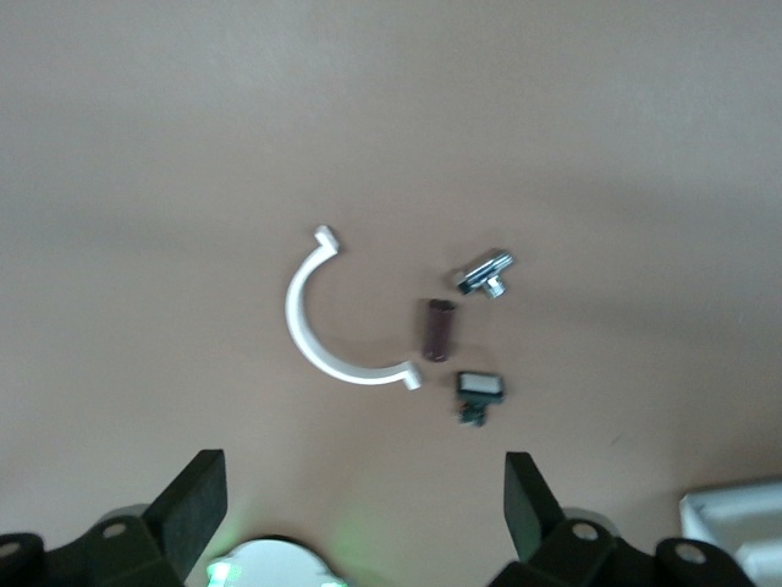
Question: How far apart sideways are the gripper tips and the dark cylinder, and in what direction?
Answer: 57 mm to the right

Question: Distance of the metal fitting located at (482,275) from the gripper fingertips?
Answer: 331 mm

Question: wrist camera vertical offset from the gripper axis to the dark cylinder
Answer: 22 mm up

